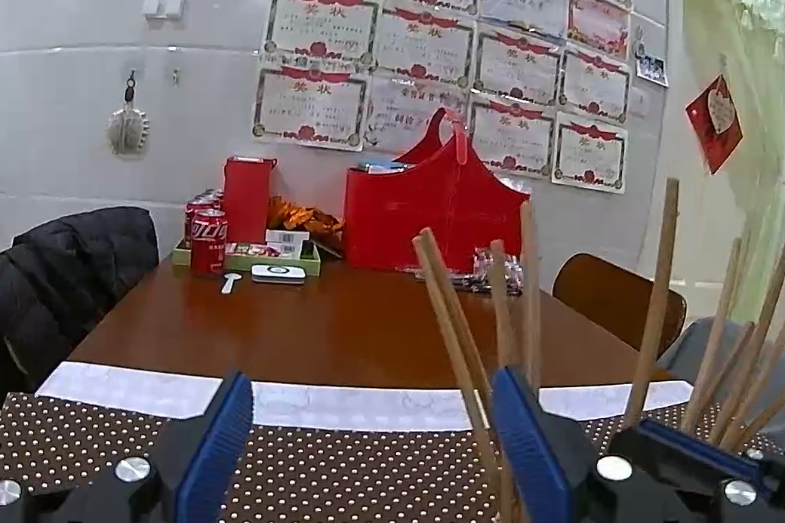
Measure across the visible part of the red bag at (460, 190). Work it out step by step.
Actual size ≈ 40.9 cm
Edges: (346, 186), (524, 193)
Size in pixels = sqrt((524 - 346)^2 + (193 - 186)^2) = 178 px
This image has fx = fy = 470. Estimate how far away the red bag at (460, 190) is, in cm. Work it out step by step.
Depth = focal length * actual size / size in pixels = 470 * 40.9 / 178 = 108.0 cm
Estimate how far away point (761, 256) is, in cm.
159.0
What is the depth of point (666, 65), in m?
1.246
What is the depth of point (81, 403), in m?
0.358
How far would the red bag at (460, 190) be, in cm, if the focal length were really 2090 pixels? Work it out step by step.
Depth = focal length * actual size / size in pixels = 2090 * 40.9 / 178 = 480.2 cm
